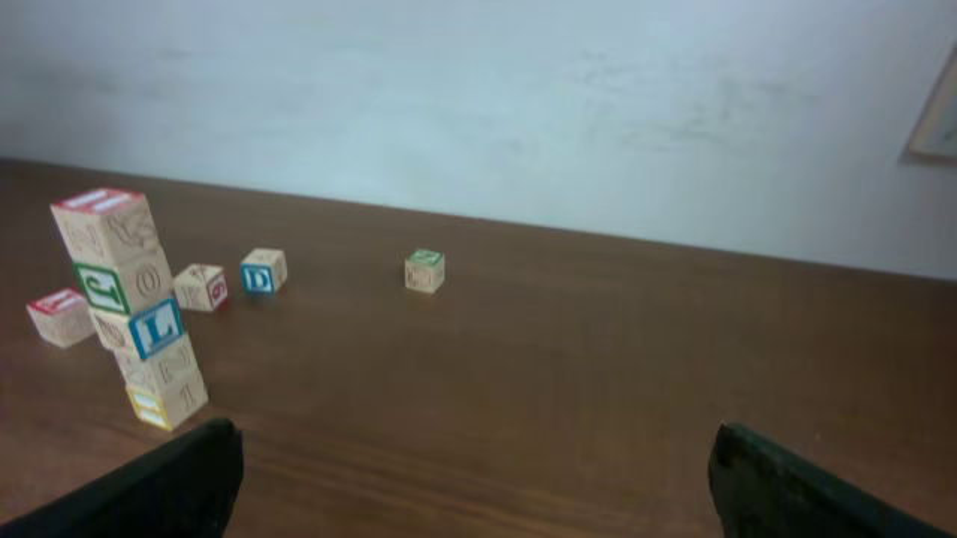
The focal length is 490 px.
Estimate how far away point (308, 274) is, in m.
0.494
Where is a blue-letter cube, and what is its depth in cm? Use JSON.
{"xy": [263, 269], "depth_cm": 44.5}
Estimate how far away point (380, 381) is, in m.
0.363
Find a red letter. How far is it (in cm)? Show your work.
Location: (59, 317)
Endpoints: (51, 293), (72, 344)
Size in pixels = sqrt((72 - 51)**2 + (344 - 293)**2) = 55 px
Real size ~ 4.4 cm
Depth = focal length * real size / size in pixels = 490 * 4.4 / 55 = 39.2 cm
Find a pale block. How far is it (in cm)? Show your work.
Location: (201, 287)
Endpoints: (201, 263), (201, 311)
Size in pixels = 311 - 263 = 48 px
Real size ~ 4.3 cm
Depth = focal length * real size / size in pixels = 490 * 4.3 / 48 = 43.9 cm
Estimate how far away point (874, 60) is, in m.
0.478
